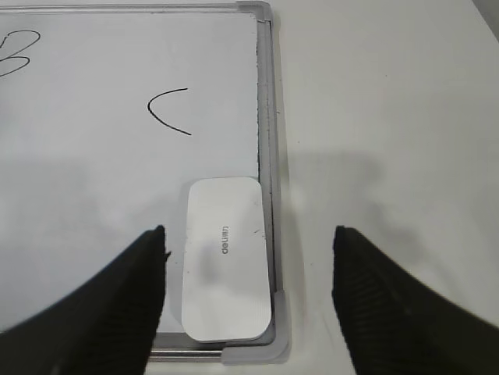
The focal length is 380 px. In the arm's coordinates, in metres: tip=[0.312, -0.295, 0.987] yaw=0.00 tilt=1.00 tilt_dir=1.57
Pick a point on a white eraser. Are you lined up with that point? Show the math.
White eraser: pixel (225, 259)
Going straight down, the gripper lands at: (243, 345)
Offset right in the picture ≈ -0.013 m
Offset up in the picture ≈ 0.055 m
Picture right, in the arm's axes = (cos(yaw), sin(yaw)) = (cos(0.00), sin(0.00)) = (1.000, 0.000)
Picture up, in the arm's axes = (-sin(yaw), cos(yaw)) = (0.000, 1.000)
Move = offset right * picture right + offset up * picture up = -0.013 * (1.000, 0.000) + 0.055 * (0.000, 1.000) = (-0.013, 0.055) m
Goal = tip + move = (0.312, -0.295) + (-0.013, 0.055) = (0.299, -0.240) m
Distance to move = sqrt((-0.013)^2 + 0.055^2) = 0.057 m
Lined up (within 0.02 m)? 0.057 >= 0.02, so no
